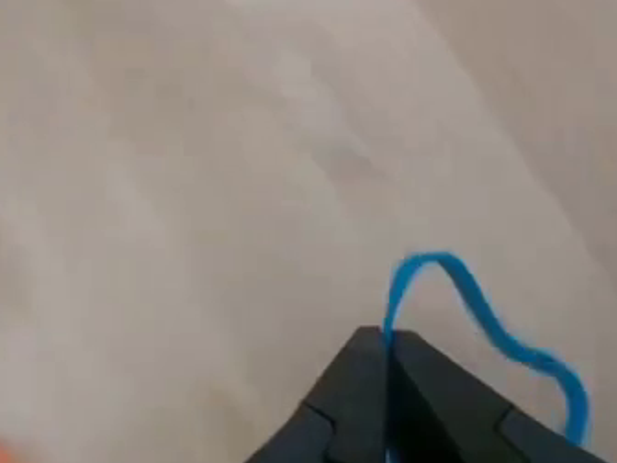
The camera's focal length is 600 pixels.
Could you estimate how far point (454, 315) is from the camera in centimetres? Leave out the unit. 15.0
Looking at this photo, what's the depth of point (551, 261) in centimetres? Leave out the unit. 14.9
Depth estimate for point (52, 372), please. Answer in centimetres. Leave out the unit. 16.9
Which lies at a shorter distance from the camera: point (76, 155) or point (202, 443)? point (202, 443)
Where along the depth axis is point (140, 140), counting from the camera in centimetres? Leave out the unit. 18.1
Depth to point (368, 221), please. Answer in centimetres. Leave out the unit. 16.1
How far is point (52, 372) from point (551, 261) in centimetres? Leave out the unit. 14.0
